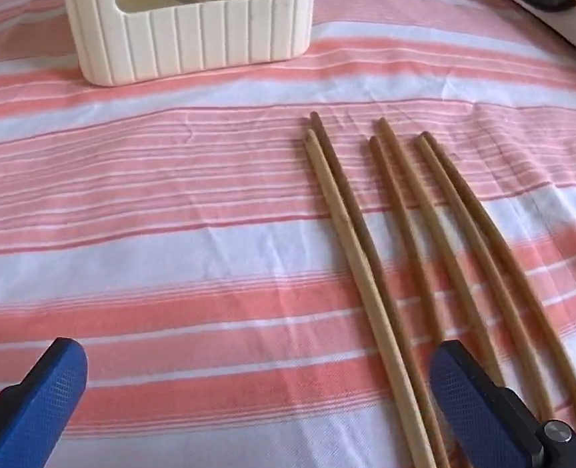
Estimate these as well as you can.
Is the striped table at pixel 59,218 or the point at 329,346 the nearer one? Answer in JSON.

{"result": "point at 329,346"}

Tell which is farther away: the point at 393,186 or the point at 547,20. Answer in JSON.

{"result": "point at 547,20"}

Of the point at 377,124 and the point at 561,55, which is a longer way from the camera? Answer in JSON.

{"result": "point at 561,55"}

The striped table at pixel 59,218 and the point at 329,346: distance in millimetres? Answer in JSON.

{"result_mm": 130}

